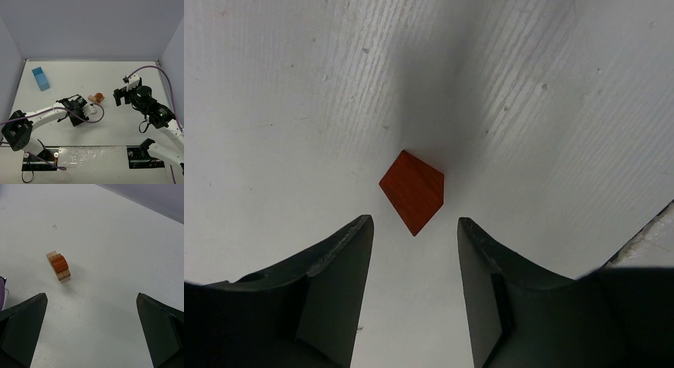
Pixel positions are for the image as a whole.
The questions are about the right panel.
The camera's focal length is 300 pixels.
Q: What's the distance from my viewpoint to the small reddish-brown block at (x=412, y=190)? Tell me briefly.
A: Around 6.3 inches.
